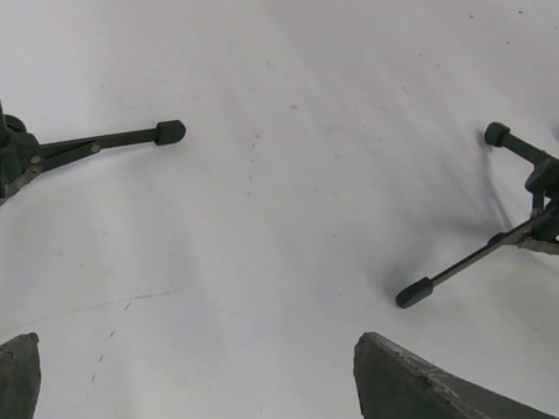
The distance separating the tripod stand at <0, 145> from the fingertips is 0.200 metres.
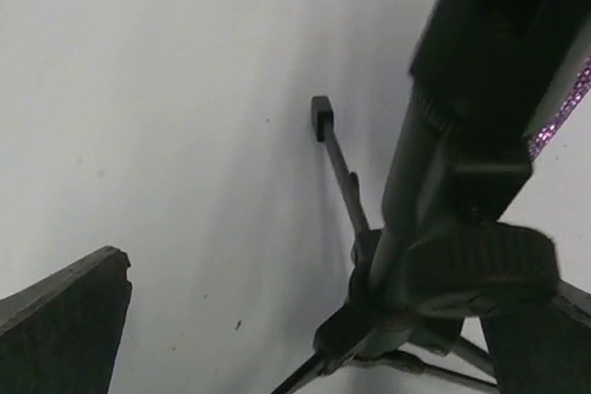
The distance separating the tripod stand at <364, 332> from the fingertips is 0.032 metres.
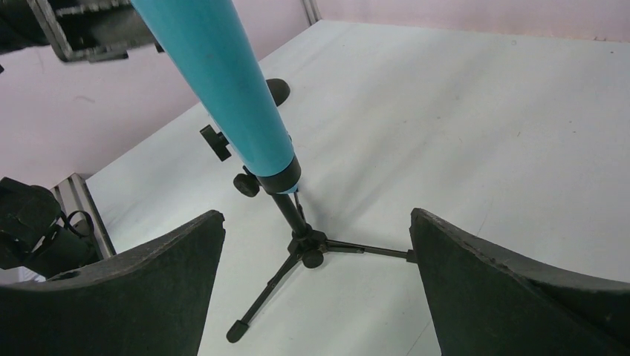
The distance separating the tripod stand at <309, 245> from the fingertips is 0.179 metres.
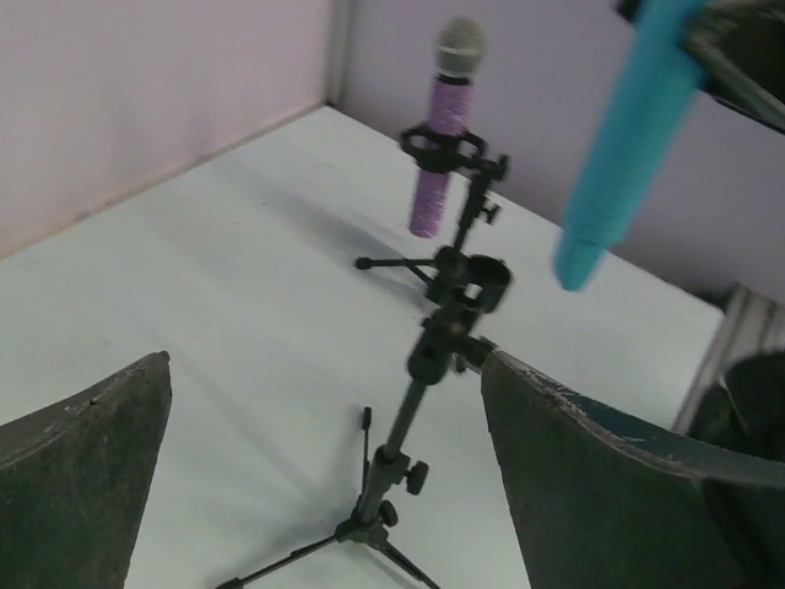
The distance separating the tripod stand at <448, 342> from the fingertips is 0.112 metres.
